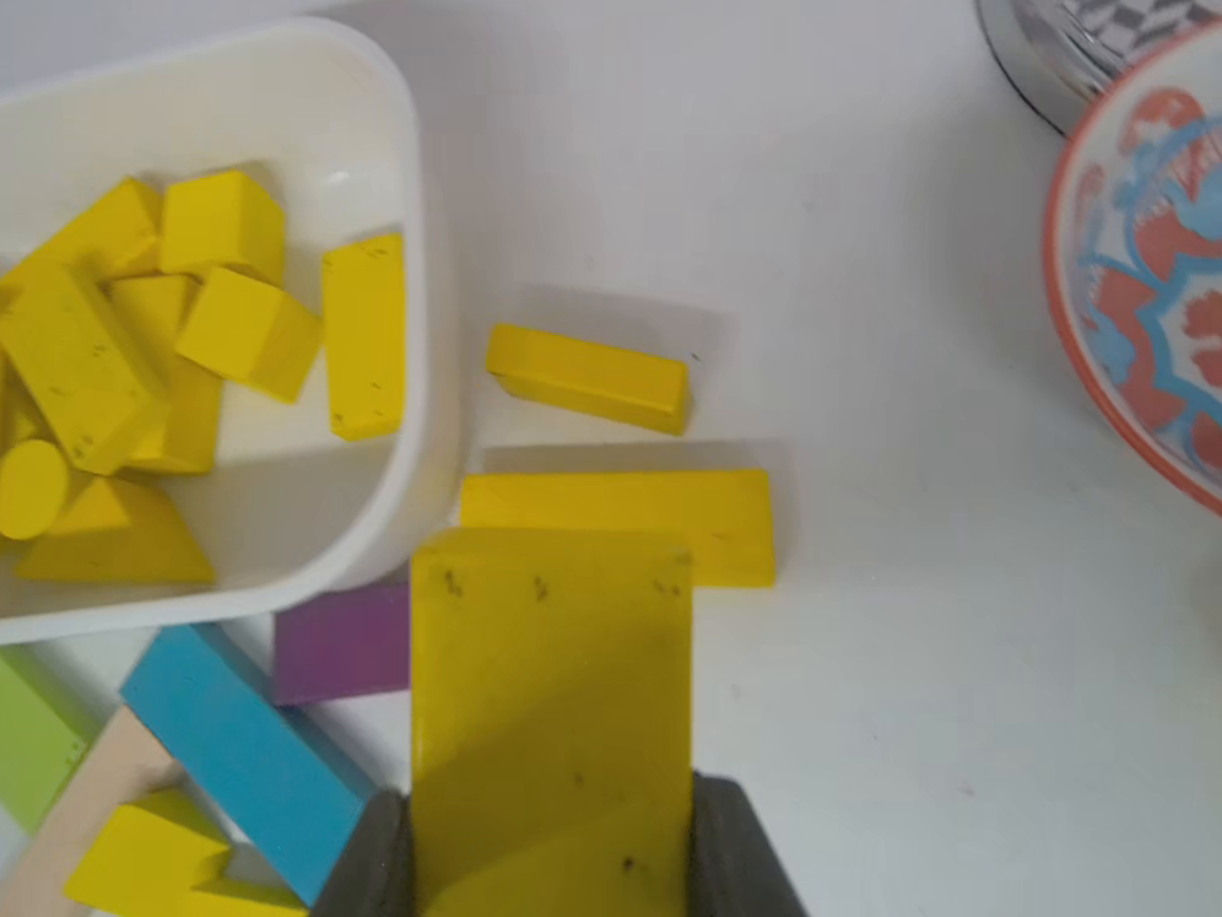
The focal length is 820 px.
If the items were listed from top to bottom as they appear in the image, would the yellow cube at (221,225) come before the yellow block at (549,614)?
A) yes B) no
A
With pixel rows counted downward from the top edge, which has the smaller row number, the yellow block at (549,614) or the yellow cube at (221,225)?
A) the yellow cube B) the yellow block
A
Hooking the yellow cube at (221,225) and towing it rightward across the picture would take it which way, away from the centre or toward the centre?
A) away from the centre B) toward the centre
B
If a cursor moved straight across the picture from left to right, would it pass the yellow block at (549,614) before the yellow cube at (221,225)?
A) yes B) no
B
